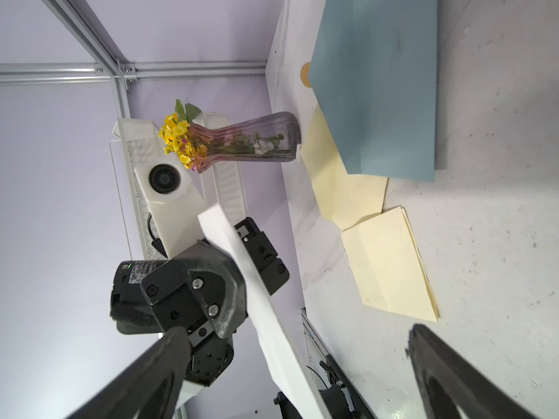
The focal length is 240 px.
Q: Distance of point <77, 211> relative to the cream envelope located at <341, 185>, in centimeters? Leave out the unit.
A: 66.9
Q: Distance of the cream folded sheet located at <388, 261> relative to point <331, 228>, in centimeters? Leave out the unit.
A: 16.5
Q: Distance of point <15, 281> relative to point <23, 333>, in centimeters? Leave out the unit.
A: 12.1
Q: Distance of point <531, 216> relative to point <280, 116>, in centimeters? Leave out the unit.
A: 43.5
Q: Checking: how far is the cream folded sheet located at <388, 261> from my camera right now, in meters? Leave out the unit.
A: 0.265
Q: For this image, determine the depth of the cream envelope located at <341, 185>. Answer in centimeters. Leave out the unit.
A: 35.1
